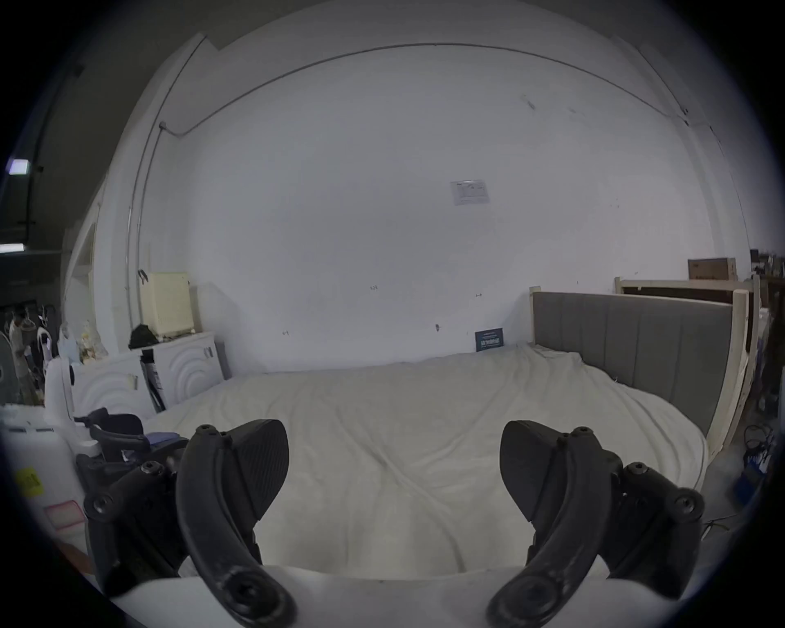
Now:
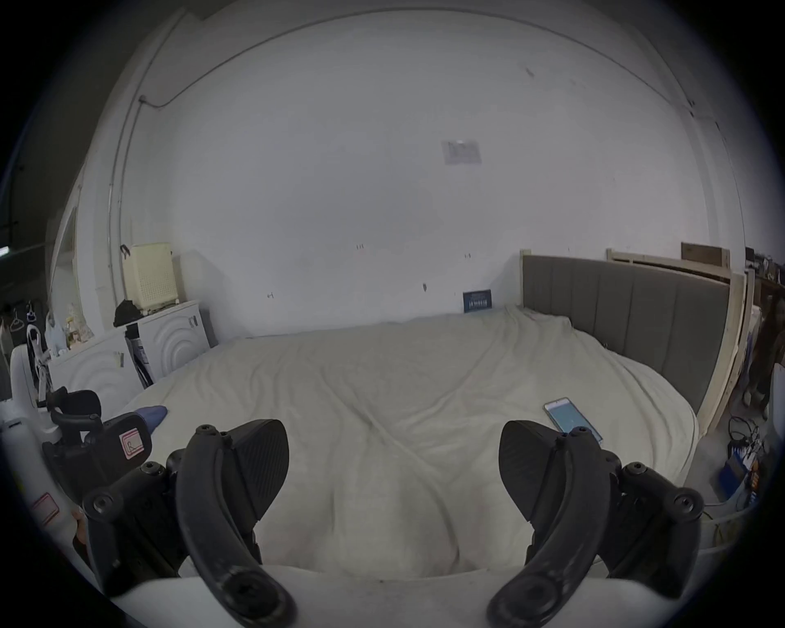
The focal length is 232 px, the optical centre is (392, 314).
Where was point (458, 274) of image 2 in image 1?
[470, 314]
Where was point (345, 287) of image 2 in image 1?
[359, 327]
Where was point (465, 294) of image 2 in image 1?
[477, 334]
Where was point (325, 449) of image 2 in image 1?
[340, 487]
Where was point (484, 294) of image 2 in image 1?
[496, 333]
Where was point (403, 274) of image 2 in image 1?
[416, 315]
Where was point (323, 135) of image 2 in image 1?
[337, 178]
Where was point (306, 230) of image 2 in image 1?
[321, 271]
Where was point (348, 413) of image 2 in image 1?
[362, 454]
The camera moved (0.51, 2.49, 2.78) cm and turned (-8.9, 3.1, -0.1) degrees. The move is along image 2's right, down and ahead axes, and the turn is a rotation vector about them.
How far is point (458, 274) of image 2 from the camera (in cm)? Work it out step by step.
Same point in image 1: (470, 314)
Lens distortion: small
Corrected for the turn = (470, 314) rotated by (8.9, -3.1, 0.1) degrees = (457, 278)
Disparity in y = 278 - 274 = 4 px, too small to triangulate
Estimated depth ~ 129.6 cm
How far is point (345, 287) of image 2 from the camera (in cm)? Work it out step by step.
Same point in image 1: (359, 327)
Lens distortion: small
Corrected for the turn = (359, 327) rotated by (8.9, -3.1, 0.1) degrees = (346, 291)
Disparity in y = 291 - 287 = 4 px, too small to triangulate
Estimated depth ~ 134.3 cm
